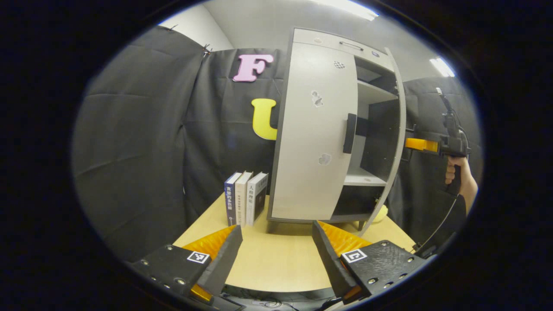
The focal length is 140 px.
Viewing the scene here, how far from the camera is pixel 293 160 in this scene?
211 millimetres

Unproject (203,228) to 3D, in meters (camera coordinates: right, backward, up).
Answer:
(-0.165, -0.241, -0.182)

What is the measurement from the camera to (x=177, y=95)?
0.30m

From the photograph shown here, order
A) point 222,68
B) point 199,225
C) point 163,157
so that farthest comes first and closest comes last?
point 222,68 → point 163,157 → point 199,225

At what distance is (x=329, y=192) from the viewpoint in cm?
22.3

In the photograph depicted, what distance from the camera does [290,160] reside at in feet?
0.69

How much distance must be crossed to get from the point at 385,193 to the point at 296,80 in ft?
0.97

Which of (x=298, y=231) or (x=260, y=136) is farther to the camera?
(x=260, y=136)

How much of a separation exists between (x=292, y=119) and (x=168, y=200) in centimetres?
43.5

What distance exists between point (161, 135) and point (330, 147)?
1.349 ft

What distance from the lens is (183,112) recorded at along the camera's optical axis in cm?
34.8

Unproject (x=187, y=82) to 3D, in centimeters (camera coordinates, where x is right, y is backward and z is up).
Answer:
(-29.3, -31.9, 28.3)

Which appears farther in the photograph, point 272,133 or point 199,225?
point 272,133

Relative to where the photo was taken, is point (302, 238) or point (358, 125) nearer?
point (302, 238)

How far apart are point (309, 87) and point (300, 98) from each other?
0.087 feet

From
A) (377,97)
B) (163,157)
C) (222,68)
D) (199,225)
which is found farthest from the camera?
(222,68)

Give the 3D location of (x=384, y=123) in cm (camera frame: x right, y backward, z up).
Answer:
(24.2, -23.0, 8.7)

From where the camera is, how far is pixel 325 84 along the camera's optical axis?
176 mm

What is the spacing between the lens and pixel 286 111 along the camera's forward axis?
19.2 centimetres

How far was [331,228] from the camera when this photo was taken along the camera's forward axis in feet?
0.37

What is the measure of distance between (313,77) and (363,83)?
0.312 feet

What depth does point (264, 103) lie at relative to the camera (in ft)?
1.30

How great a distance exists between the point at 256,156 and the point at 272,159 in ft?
0.17
